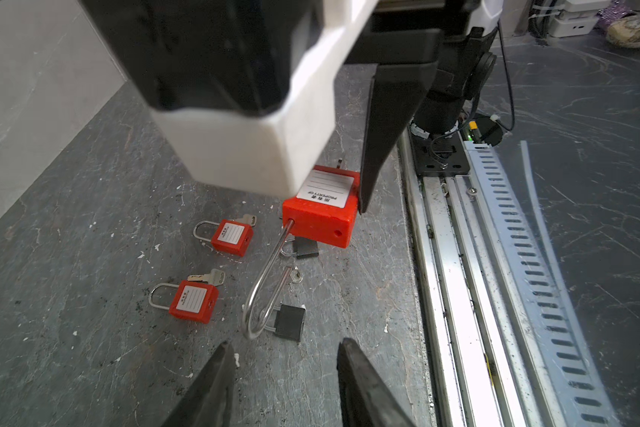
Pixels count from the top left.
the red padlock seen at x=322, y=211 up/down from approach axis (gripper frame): Up by 29 millimeters
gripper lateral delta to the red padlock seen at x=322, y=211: Right by 21 millimeters
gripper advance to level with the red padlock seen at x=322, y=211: 59 millimeters
